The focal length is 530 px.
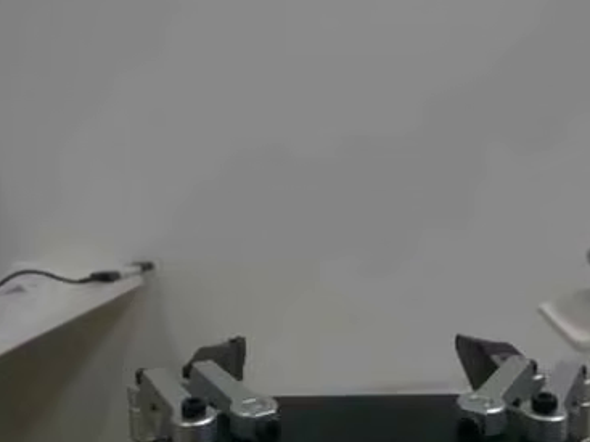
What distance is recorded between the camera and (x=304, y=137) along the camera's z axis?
683 millimetres

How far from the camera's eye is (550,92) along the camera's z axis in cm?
62.2

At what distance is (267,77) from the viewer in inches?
26.88

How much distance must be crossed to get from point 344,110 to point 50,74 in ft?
1.333

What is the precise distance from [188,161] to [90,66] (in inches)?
7.29

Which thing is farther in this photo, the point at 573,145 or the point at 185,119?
the point at 185,119

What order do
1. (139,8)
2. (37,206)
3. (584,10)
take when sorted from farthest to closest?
(37,206) > (139,8) > (584,10)

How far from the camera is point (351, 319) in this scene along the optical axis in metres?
0.700

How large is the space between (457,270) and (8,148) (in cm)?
63.9

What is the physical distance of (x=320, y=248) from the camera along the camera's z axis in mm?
696

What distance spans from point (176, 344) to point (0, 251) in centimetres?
29.0

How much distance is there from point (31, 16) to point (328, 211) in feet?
1.582

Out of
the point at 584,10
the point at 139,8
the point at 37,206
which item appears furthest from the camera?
the point at 37,206

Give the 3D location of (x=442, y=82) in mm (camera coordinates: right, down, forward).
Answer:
(184, -171, 643)

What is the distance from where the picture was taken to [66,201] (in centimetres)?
75.5

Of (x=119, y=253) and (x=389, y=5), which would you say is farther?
(x=119, y=253)

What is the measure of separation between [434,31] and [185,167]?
365 millimetres

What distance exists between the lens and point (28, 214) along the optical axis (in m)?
0.768

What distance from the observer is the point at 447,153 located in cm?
65.3

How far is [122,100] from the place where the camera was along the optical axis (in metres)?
0.722

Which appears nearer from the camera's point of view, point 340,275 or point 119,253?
point 340,275

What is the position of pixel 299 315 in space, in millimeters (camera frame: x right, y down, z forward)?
(8, 127, 712)

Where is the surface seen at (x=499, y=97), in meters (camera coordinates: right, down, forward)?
(0.251, -0.152, 0.633)
